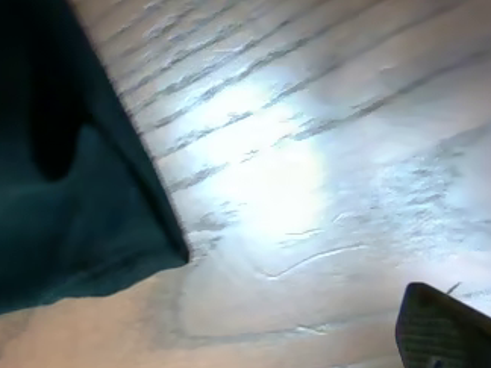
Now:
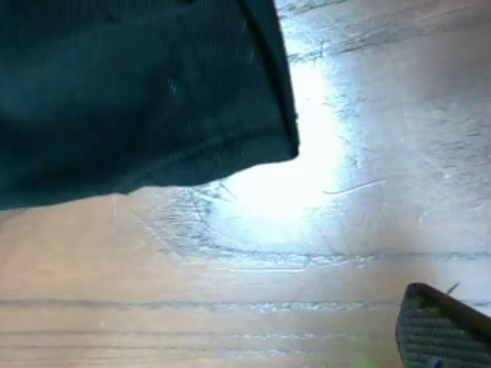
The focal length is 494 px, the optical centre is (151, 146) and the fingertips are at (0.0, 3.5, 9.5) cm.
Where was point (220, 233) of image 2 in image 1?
[193, 325]
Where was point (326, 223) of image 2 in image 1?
[281, 301]
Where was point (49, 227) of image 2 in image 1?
[43, 345]
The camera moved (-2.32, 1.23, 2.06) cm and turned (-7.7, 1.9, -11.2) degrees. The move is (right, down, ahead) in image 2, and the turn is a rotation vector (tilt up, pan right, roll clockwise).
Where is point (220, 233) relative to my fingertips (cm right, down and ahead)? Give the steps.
Match in image 1: (193, 325)
Lens distortion: small
Corrected for the turn = (193, 325) rotated by (7.7, -1.9, 11.2) degrees = (148, 256)
Parallax in x = 148 - 220 = -72 px
Pixels from centre = 148 - 151 = -3 px
Depth = (focal length * move right - pixels from centre * move ahead) / parallax = (494 * (-2.32) - (-3) * 2.06) / (-72) = (-1146.08 - (-6.18)) / (-72) = -1139.9 / (-72) = 15.8 cm
Right of the camera = (x - centre x) * depth / focal length = (220 - 151) * 15.8 / 494 = 2.2 cm
Down from the camera = (y - centre y) * depth / focal length = (233 - 146) * 15.8 / 494 = 2.8 cm
From the fingertips = (right, down, depth) - fingertips = (2.2, 2.8, 15.8) - (0.0, 3.5, 9.5) = (2.2, -0.7, 6.3) cm
Would closing now pinch that exact spot? no
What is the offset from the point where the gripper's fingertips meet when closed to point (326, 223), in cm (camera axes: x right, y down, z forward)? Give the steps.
Match in image 1: (281, 301)
Lens distortion: small
Corrected for the turn = (281, 301) rotated by (7.7, -1.9, 11.2) degrees = (235, 250)
Parallax in x = 235 - 326 = -91 px
Pixels from centre = 235 - 151 = 84 px
Depth = (focal length * move right - pixels from centre * move ahead) / parallax = (494 * (-2.32) - 84 * 2.06) / (-91) = (-1146.08 - 173.04) / (-91) = -1319.12 / (-91) = 14.5 cm
Right of the camera = (x - centre x) * depth / focal length = (326 - 151) * 14.5 / 494 = 5.1 cm
Down from the camera = (y - centre y) * depth / focal length = (223 - 146) * 14.5 / 494 = 2.3 cm
From the fingertips = (right, down, depth) - fingertips = (5.1, 2.3, 14.5) - (0.0, 3.5, 9.5) = (5.1, -1.2, 5.0) cm
Would closing now pinch that exact spot? no
